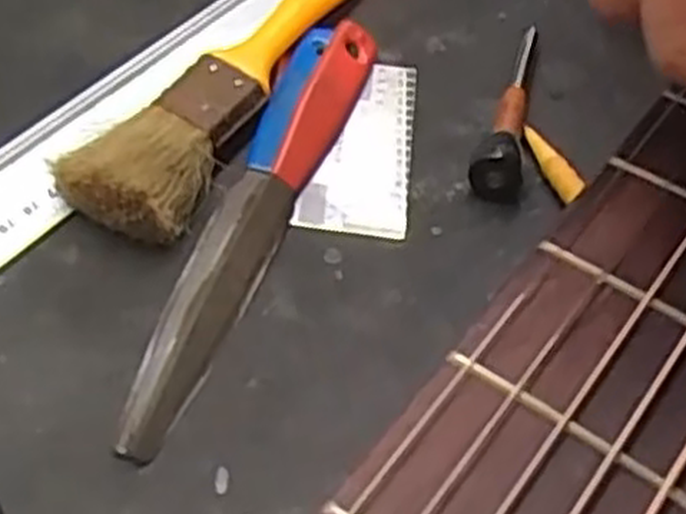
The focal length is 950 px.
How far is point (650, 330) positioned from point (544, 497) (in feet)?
0.12

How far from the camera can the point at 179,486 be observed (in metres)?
0.24

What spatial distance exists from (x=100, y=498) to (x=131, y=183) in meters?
0.09

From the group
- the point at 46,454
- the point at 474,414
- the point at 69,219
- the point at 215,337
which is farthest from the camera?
the point at 69,219

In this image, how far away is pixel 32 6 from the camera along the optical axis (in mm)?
364

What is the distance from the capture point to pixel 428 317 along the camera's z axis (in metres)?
0.28

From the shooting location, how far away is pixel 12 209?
0.28 m

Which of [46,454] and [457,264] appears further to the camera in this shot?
[457,264]

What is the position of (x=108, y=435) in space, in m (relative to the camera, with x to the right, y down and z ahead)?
(-0.061, 0.047, 0.244)

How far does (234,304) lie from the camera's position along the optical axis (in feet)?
0.90

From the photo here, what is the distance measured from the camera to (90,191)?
0.916 feet

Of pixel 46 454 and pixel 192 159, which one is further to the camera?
pixel 192 159

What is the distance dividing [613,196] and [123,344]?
5.96 inches

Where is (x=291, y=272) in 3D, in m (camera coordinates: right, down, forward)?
(-0.016, 0.005, 0.286)

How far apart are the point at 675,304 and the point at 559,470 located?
0.121 feet

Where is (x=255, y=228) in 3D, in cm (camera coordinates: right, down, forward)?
(-2.7, -0.9, 28.7)

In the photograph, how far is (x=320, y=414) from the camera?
0.26 metres

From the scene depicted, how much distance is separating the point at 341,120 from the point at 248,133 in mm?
35

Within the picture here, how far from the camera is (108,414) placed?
248 mm

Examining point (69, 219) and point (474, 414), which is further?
point (69, 219)

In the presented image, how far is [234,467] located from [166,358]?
0.04m

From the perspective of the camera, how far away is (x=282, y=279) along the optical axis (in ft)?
0.93

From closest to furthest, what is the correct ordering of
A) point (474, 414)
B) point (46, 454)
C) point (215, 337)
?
point (474, 414), point (46, 454), point (215, 337)
